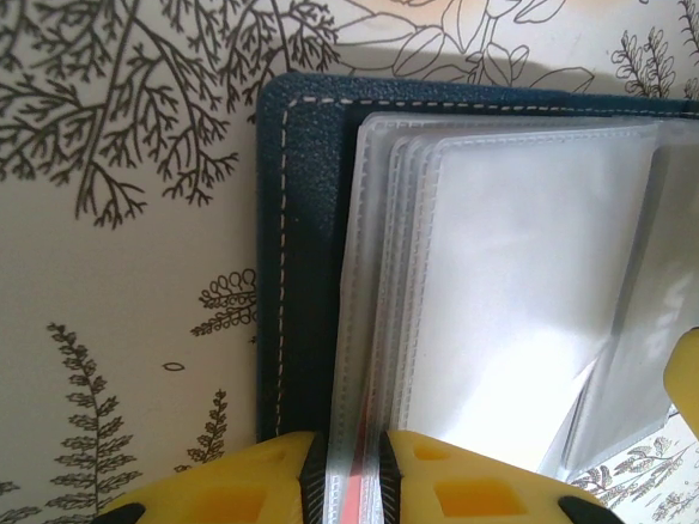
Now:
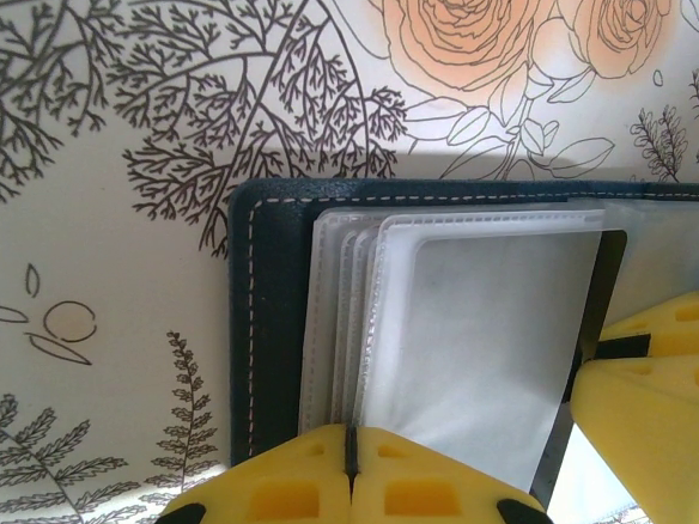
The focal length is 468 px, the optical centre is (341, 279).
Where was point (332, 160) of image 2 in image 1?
[244, 97]
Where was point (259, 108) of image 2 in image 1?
[134, 25]
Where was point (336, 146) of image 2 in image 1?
[249, 78]
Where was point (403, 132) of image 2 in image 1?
[336, 59]
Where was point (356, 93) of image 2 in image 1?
[268, 7]
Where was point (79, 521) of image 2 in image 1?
out of view
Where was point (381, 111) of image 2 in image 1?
[304, 32]
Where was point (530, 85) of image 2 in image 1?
[493, 0]
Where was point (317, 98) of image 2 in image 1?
[216, 13]
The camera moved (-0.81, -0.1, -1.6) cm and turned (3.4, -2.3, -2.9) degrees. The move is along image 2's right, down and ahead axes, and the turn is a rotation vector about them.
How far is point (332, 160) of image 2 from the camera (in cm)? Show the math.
In image 1: (244, 97)
Lens distortion: small
Corrected for the turn = (244, 97) rotated by (-3.4, 2.3, 2.9) degrees = (274, 125)
Shift in x = 274 - 332 = -58 px
Pixels from centre = 274 - 341 = -67 px
Depth = (focal length * move right - pixels from centre * move ahead) / shift = (468 * (-0.81) - (-67) * (-1.6)) / (-58) = (-379.08 - 107.2) / (-58) = -486.28 / (-58) = 8.4 cm
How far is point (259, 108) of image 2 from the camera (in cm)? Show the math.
In image 1: (134, 25)
Lens distortion: small
Corrected for the turn = (134, 25) rotated by (-3.4, 2.3, 2.9) degrees = (174, 54)
Shift in x = 174 - 259 = -85 px
Pixels from centre = 174 - 341 = -167 px
Depth = (focal length * move right - pixels from centre * move ahead) / shift = (468 * (-0.81) - (-167) * (-1.6)) / (-85) = (-379.08 - 267.2) / (-85) = -646.28 / (-85) = 7.6 cm
